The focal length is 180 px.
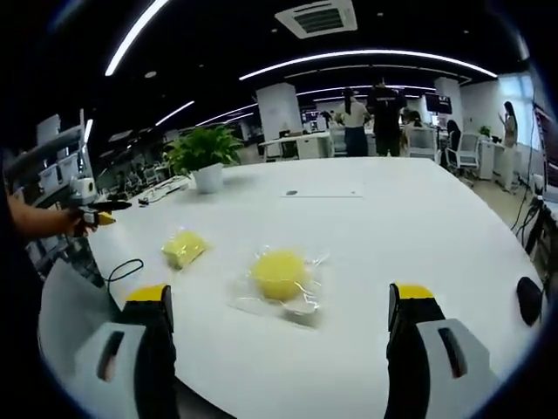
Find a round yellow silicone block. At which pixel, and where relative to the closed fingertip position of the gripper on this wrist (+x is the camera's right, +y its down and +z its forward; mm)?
[279,273], offset (-13, 39, 120)

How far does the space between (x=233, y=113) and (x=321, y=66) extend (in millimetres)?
3074

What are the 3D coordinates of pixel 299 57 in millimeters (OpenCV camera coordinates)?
(375, -3000, 2768)

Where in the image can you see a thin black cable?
[122, 270]

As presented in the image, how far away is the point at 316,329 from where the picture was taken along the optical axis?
190mm

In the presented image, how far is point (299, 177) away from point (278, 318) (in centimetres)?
64.5

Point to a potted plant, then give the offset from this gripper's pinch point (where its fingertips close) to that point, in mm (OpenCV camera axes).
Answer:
(206, 158), offset (-348, -275, 637)

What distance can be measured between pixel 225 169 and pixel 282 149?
3.170 m

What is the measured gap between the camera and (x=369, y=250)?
30.2 cm

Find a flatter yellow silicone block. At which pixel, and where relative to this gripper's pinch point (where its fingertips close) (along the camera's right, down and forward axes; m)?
[185, 249], offset (-0.218, 0.036, 0.226)

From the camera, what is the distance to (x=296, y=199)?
580mm

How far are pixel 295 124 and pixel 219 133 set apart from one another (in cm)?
473.4

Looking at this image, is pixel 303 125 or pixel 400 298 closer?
pixel 400 298

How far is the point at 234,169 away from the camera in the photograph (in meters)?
1.290

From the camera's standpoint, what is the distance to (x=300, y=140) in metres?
2.996

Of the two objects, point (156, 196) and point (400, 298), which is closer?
point (400, 298)

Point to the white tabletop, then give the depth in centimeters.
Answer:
[410,236], 30.5 centimeters

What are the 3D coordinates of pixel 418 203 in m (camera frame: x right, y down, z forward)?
(0.381, -0.009, 0.407)

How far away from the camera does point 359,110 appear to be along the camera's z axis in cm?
218.3

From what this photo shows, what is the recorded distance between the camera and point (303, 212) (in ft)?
1.602

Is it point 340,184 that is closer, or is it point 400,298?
point 400,298

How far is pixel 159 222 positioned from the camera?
0.622 m
